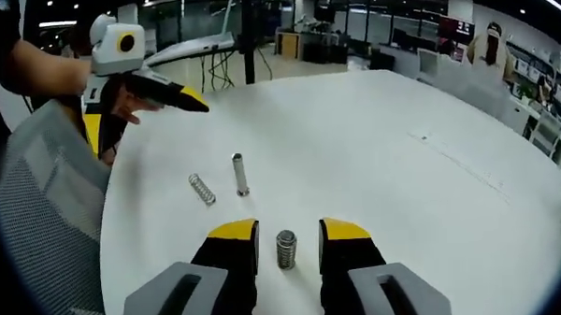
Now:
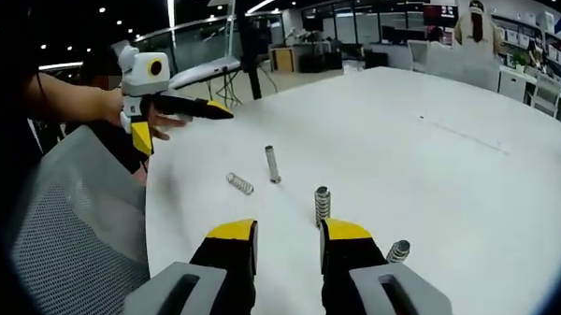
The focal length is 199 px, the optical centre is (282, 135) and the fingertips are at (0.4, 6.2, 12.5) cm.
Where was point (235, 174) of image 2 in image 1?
[199, 176]
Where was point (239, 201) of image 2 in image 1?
[199, 210]
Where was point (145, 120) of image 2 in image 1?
[104, 107]
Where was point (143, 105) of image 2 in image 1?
[109, 86]
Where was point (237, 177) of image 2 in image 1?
[201, 181]
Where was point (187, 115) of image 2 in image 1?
[158, 101]
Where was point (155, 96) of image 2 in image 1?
[126, 76]
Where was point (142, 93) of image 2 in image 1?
[109, 72]
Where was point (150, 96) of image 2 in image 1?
[119, 76]
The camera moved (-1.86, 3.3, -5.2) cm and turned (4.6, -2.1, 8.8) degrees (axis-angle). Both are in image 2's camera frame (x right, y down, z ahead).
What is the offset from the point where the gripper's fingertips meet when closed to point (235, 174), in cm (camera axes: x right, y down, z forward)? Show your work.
Match in image 1: (199, 176)
Lens distortion: too large to triangulate
Estimated depth ≈ 32.2 cm
Right of the camera ≈ -7.9 cm
Down from the camera ≈ 6.6 cm
Offset = (right, down, depth) − fingertips = (-7.9, 6.6, 32.2) − (0.4, 6.2, 12.5) = (-8.3, 0.4, 19.7) cm
Between the fingers? no
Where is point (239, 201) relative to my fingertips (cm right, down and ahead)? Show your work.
Match in image 1: (199, 210)
Lens distortion: too large to triangulate
Estimated depth ≈ 26.1 cm
Right of the camera ≈ -6.0 cm
Down from the camera ≈ 9.2 cm
Offset = (right, down, depth) − fingertips = (-6.0, 9.2, 26.1) − (0.4, 6.2, 12.5) = (-6.4, 3.0, 13.6) cm
Between the fingers? no
